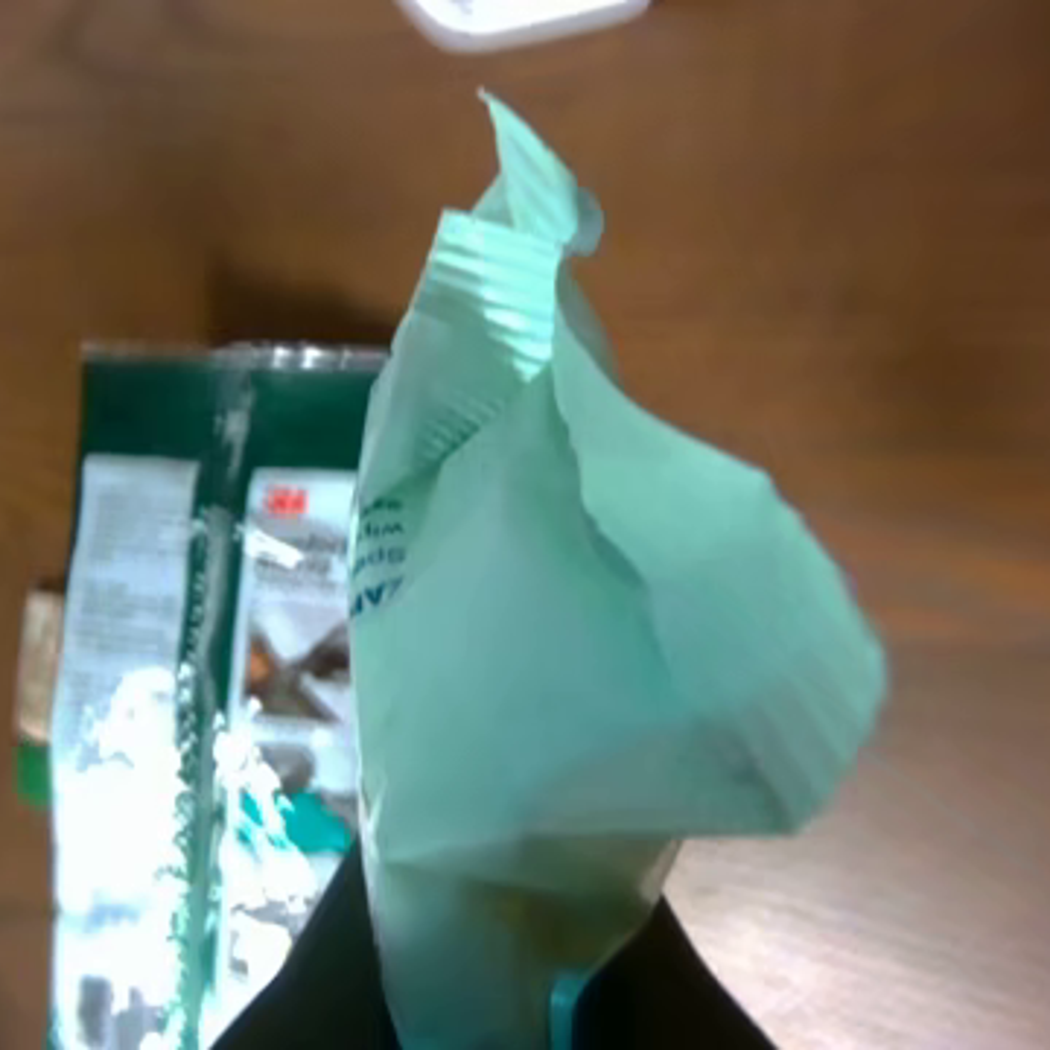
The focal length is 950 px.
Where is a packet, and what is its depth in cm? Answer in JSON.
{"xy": [622, 669], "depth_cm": 7.4}
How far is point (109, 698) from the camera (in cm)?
33.8
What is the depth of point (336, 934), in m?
0.064
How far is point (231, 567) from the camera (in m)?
0.330
